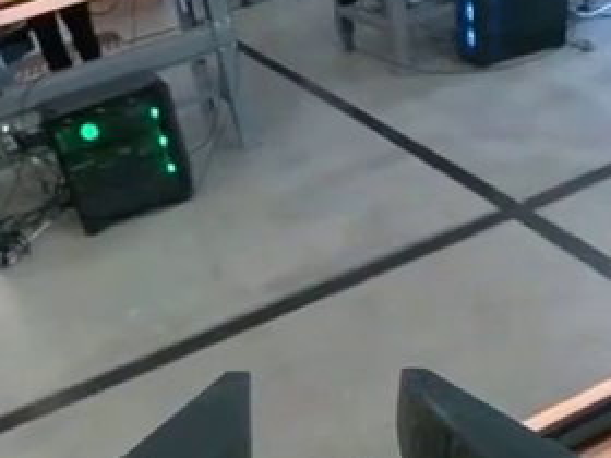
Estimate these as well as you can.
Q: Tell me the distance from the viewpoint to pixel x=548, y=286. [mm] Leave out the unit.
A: 2023
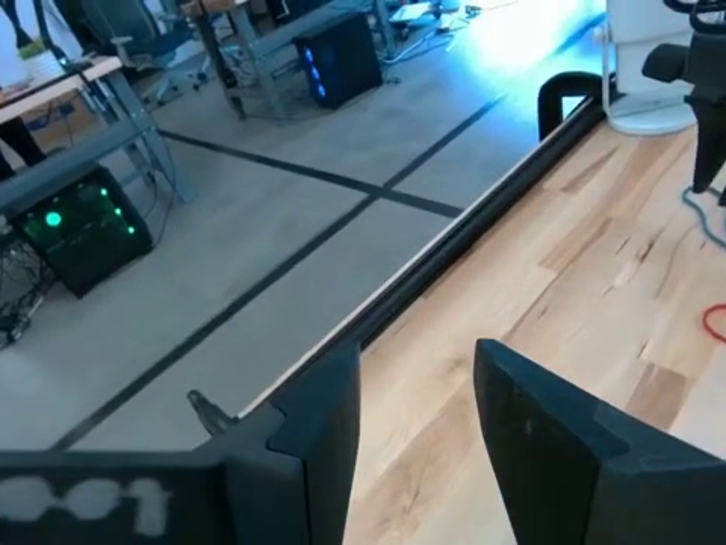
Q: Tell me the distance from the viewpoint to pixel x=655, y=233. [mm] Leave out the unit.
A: 433
